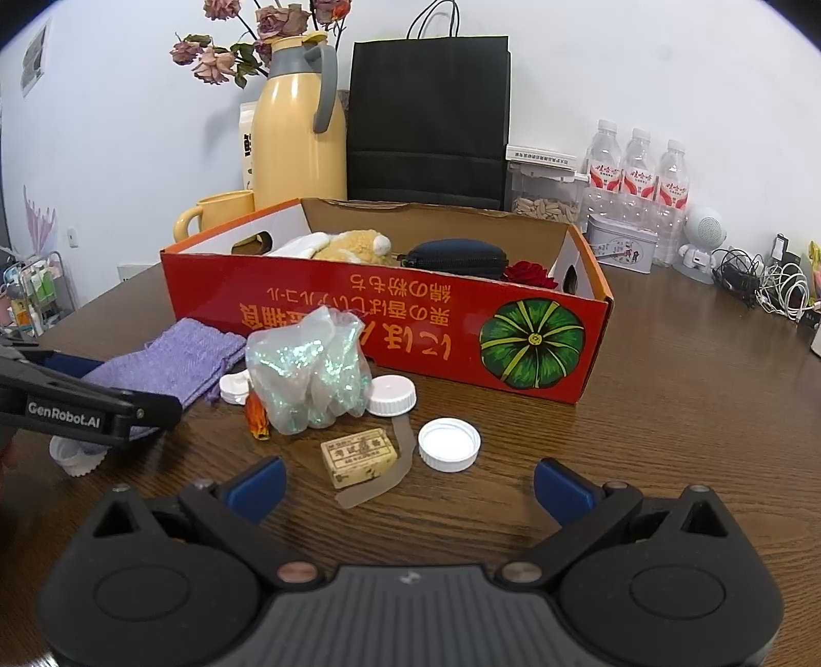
Hey, how wide's the white cap @ (449, 443)?
Answer: 2.9 cm
Which of these two is further from the camera: the white cap @ (449, 443), the box @ (494, 334)?
A. the box
B. the white cap
Answer: A
